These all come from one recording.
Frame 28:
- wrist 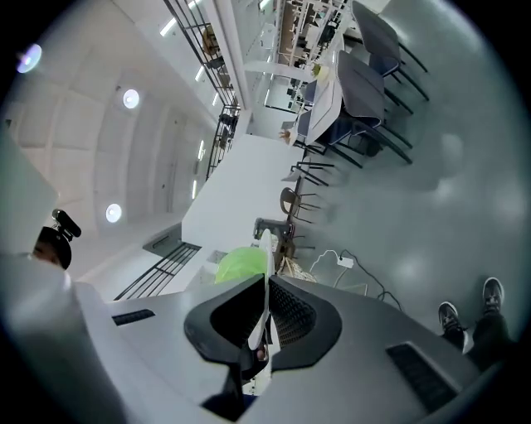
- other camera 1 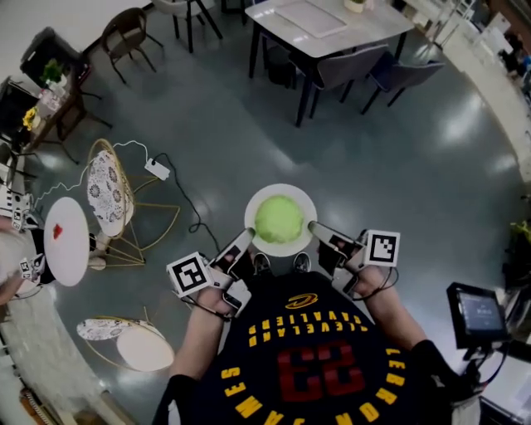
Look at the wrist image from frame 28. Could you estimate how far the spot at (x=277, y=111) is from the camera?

I'd estimate 5.29m.

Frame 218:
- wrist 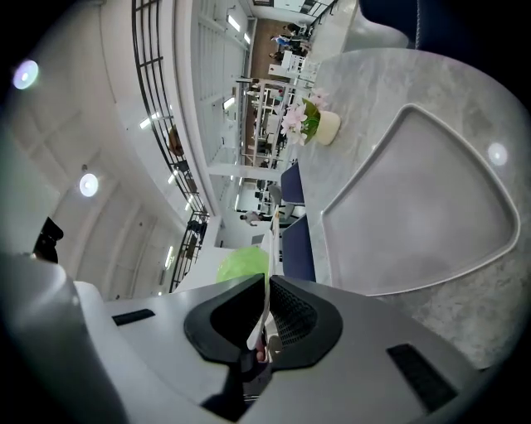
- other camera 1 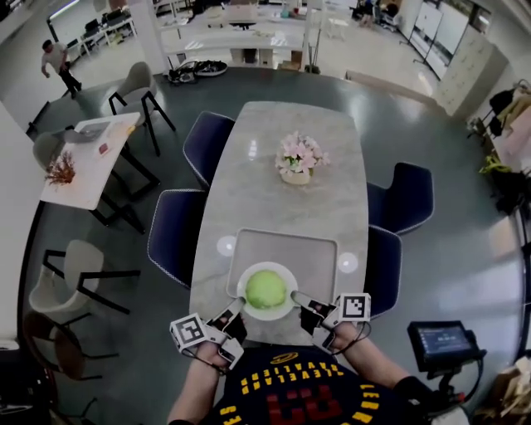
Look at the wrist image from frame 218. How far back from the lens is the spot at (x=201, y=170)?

3.00m from the camera.

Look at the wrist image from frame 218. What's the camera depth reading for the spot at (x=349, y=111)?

Around 0.30m.

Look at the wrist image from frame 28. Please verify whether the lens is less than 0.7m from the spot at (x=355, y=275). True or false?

False.

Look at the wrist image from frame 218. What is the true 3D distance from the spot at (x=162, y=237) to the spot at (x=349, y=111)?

Estimated: 8.00m.

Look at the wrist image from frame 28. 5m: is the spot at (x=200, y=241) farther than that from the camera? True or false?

False.

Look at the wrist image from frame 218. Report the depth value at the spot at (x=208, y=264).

2.66m.

